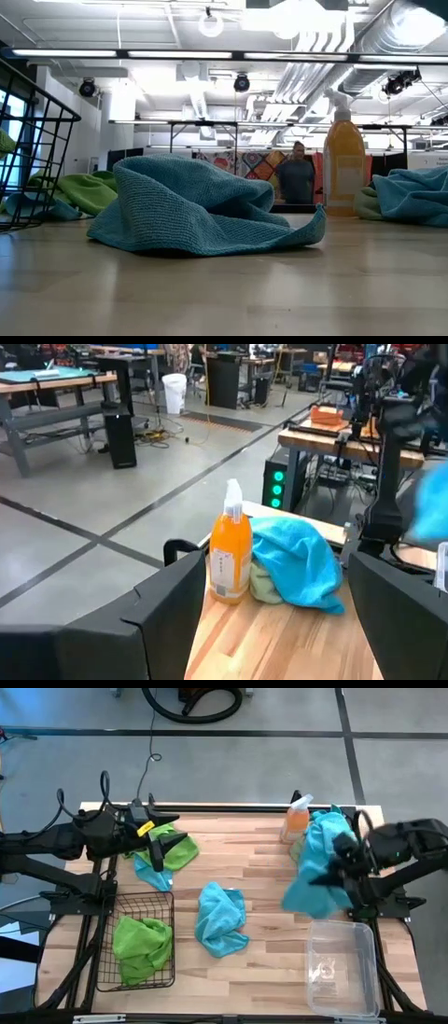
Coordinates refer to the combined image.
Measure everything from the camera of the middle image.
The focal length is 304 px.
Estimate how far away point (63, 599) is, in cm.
171.1
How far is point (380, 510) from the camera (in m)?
0.648
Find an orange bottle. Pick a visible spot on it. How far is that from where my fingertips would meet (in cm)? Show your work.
Where the fingertips would meet: pixel (281, 567), depth ≈ 11.0 cm
Orange bottle: pixel (230, 544), depth ≈ 54.7 cm
Ahead = object depth - fingertip depth = 54.7 - 11.0 = 43.7 cm
Right of the fingertips ≈ -5.0 cm
Down from the fingertips ≈ 3.5 cm
Total distance = sqrt(ahead^2 + right^2 + down^2) = sqrt(43.7^2 + (-5.0)^2 + 3.5^2) = 44.1 cm
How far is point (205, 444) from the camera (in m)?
4.206
